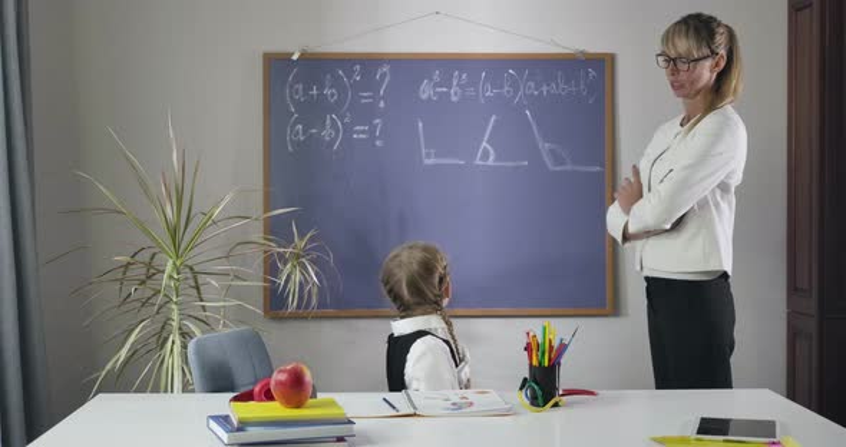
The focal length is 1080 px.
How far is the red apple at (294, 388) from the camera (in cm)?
207.6
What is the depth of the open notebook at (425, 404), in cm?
234.2
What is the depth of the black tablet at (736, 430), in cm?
208.6
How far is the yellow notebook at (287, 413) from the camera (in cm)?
204.1
